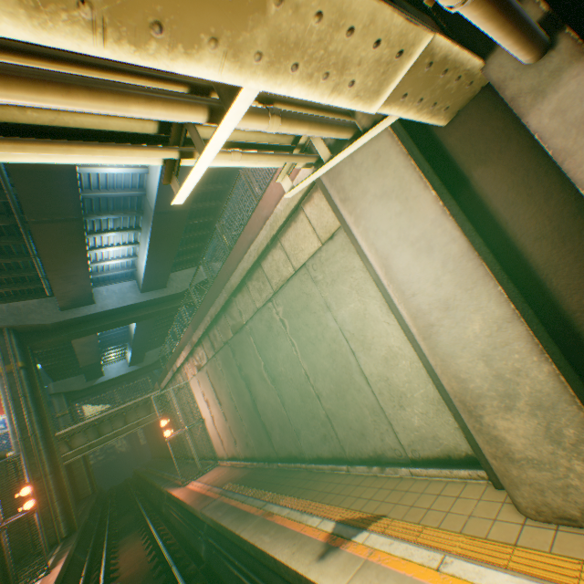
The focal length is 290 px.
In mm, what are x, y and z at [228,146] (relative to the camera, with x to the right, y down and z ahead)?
(-881, -2021, 4055)

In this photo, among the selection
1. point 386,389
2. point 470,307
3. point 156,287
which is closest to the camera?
point 470,307

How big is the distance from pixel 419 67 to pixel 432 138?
1.41 metres

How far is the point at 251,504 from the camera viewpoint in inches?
327

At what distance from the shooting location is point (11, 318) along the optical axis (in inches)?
778

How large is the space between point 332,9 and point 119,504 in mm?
37928

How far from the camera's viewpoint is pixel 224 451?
50.4 ft

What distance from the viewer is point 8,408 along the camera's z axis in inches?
719

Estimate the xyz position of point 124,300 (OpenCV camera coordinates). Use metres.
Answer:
(-13.57, 0.70, 23.66)

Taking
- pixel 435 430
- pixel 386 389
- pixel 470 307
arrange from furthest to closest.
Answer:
pixel 386 389 > pixel 435 430 > pixel 470 307

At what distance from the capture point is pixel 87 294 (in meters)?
21.0

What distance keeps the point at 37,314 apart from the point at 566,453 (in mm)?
27143

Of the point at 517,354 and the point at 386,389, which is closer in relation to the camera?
the point at 517,354

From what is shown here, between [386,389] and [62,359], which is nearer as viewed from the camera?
[386,389]

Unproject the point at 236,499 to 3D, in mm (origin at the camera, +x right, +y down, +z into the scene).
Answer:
(-1753, 6593, 9273)

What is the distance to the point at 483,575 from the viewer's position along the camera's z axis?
3.17 metres

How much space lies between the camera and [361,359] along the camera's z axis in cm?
620

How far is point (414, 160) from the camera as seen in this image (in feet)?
11.9

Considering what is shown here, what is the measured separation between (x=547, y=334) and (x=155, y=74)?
15.2 feet

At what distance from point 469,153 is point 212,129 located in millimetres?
3140

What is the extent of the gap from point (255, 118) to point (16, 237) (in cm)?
1949

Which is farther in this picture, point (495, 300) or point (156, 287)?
point (156, 287)

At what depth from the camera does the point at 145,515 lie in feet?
55.8
